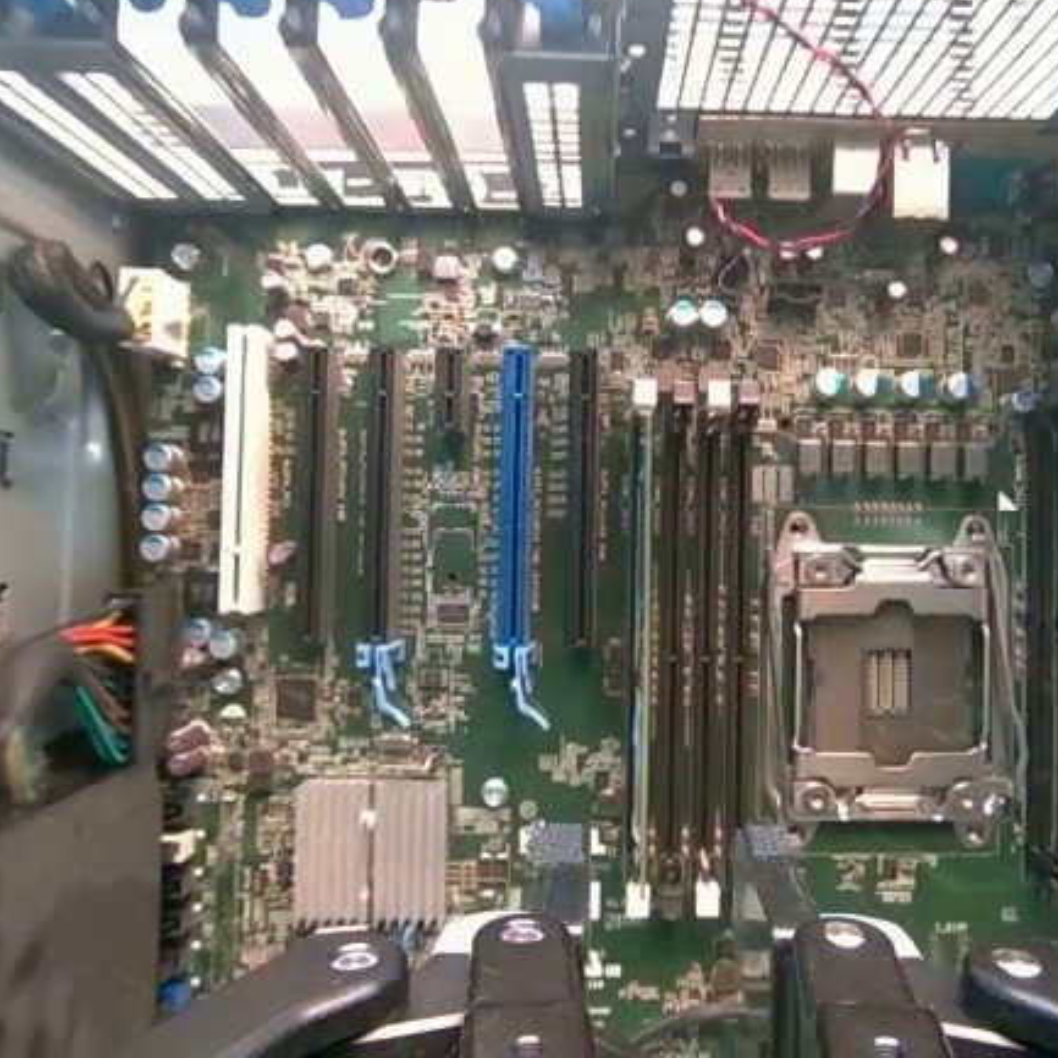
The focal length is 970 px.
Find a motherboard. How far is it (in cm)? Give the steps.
Pixel: (624, 531)
Opposite edges: (652, 204), (661, 1012)
Size in pixels = sqrt((661 - 652)^2 + (1012 - 204)^2) = 808 px
Actual size ≈ 25.2 cm
Depth = focal length * actual size / size in pixels = 970 * 25.2 / 808 = 30.3 cm
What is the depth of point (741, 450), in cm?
29.9
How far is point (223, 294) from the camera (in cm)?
30.1
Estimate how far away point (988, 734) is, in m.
0.298
